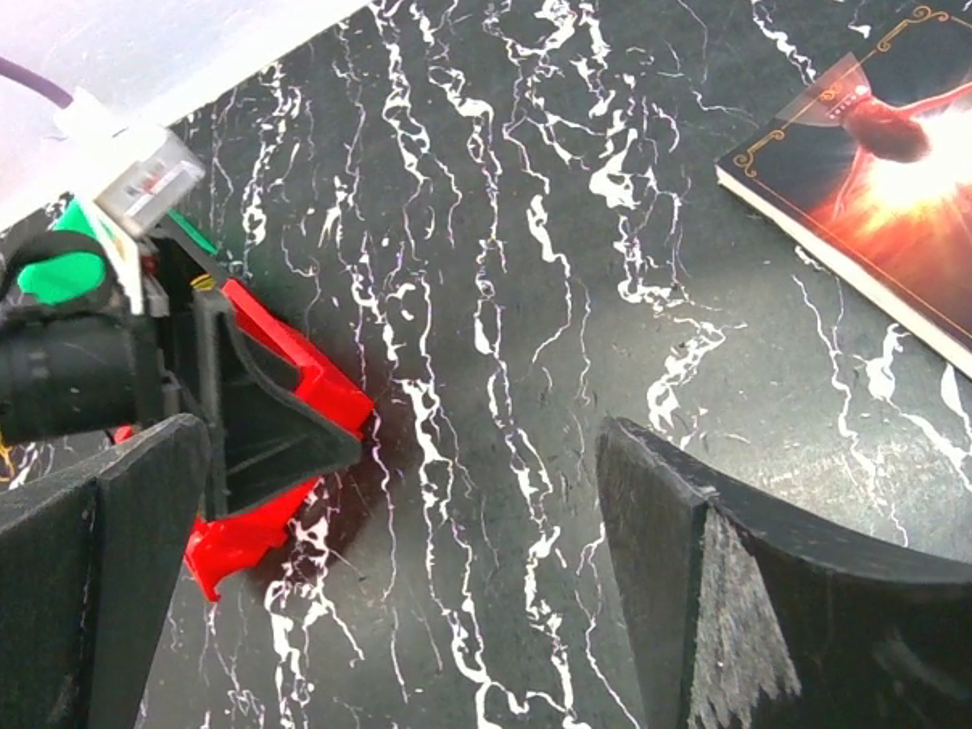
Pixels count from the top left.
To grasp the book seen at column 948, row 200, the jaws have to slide right.
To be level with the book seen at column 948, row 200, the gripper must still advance 190 millimeters.
